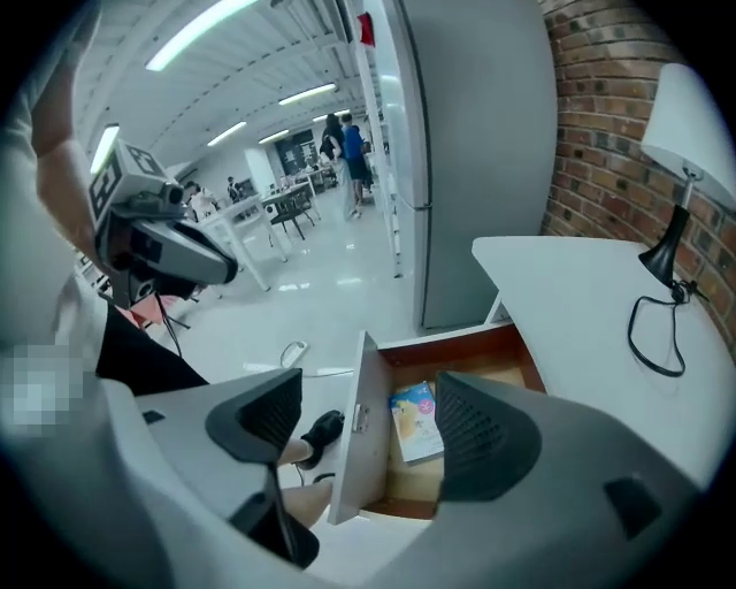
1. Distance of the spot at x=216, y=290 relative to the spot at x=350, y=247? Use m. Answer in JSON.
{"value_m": 1.595}
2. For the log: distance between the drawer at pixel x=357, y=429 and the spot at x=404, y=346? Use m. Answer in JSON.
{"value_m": 0.173}
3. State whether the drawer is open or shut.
Open
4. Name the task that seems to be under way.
Putting a book in a drawer or taking it out
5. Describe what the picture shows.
A gripper reaches toward an open drawer with a book-like item inside, beside a white table with a lamp, a brick-patterned wall and a tall grey cabinet or fridge, with people in a bright room behind.
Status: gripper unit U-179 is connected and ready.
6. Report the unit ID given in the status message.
The unit ID is U-179.
